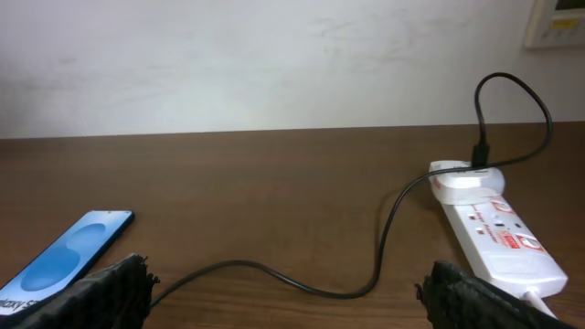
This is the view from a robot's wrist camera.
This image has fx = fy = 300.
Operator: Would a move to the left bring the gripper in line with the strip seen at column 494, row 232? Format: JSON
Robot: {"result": false}
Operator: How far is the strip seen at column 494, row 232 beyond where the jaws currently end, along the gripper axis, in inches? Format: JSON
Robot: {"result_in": 6.6}
